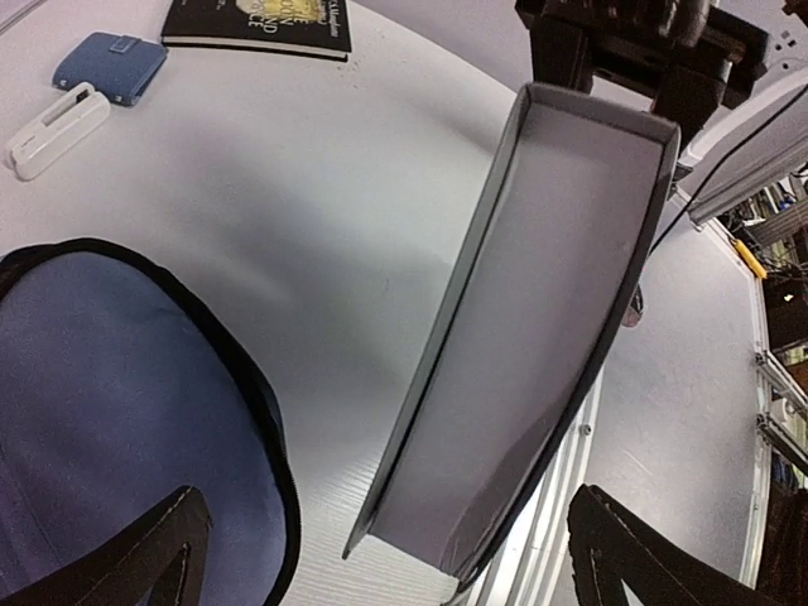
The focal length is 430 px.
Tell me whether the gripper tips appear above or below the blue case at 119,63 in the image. below
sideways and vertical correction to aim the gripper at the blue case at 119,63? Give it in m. left by 0.271 meters and up by 0.154 meters
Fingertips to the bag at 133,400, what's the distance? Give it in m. roughly 0.209 meters
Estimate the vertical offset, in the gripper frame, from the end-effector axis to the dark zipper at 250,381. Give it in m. down by 0.064 meters
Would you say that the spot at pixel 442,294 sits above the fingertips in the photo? yes
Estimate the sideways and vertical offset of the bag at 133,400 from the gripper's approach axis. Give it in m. left by 0.161 meters and down by 0.069 meters
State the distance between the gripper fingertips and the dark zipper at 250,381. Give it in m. roughly 0.172 meters
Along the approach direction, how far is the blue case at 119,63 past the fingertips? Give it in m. roughly 0.324 meters
